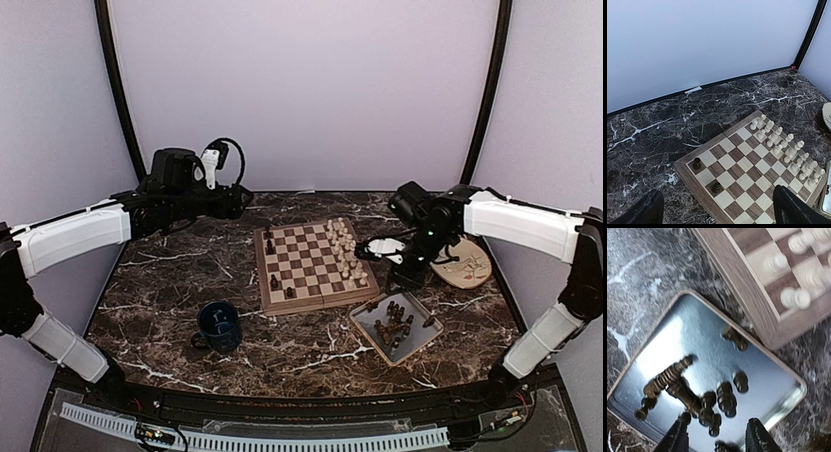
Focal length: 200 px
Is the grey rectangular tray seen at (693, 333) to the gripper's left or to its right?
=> left
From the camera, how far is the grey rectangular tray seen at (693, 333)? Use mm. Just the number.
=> 192
